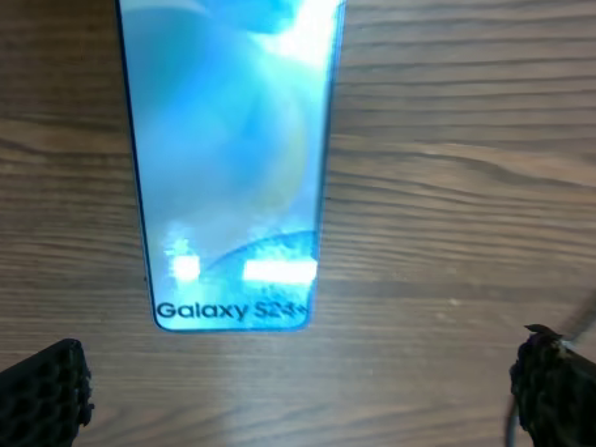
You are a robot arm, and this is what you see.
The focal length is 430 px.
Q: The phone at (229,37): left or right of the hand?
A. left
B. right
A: A.
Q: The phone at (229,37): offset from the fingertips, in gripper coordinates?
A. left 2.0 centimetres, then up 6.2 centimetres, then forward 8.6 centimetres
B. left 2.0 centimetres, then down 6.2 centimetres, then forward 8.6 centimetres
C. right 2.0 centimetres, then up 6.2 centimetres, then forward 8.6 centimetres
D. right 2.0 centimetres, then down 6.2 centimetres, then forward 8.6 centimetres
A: A.
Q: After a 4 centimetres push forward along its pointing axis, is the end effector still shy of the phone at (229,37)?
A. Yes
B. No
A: A.
